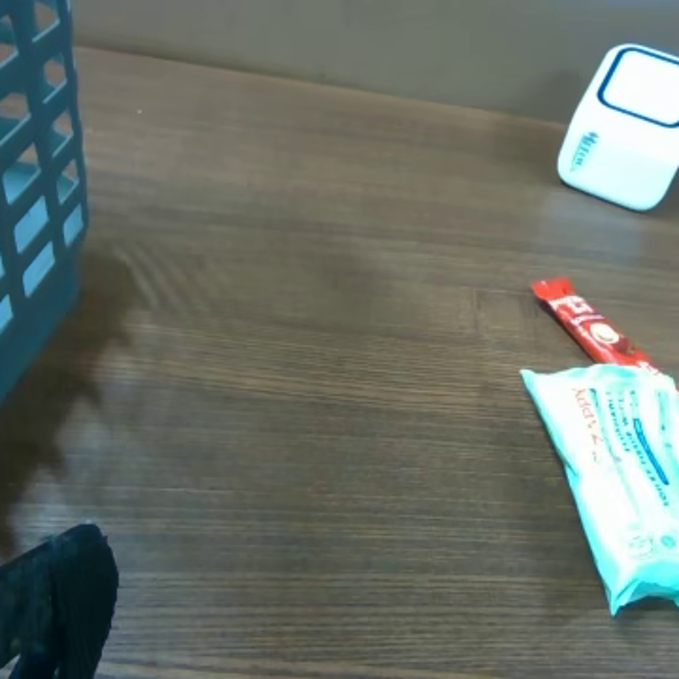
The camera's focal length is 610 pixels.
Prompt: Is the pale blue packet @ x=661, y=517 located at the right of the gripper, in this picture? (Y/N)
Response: Y

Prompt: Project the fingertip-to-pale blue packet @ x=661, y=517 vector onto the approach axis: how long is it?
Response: 125mm

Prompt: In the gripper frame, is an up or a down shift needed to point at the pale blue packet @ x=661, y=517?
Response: down

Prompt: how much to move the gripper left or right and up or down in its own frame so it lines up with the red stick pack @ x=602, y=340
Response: right 98mm; down 82mm

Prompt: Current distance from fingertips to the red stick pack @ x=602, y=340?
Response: 277mm

